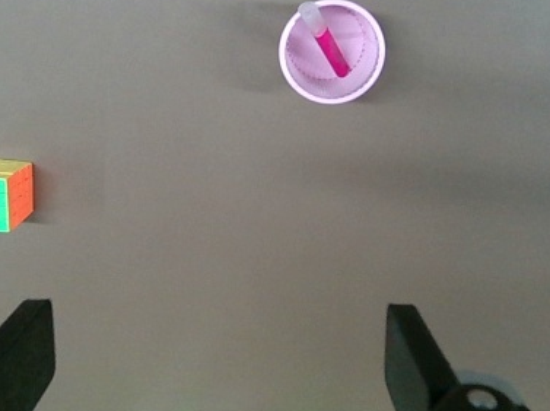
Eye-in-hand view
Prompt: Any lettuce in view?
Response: nope

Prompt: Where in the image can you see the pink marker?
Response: (324, 44)

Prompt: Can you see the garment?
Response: nope

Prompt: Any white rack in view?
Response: nope

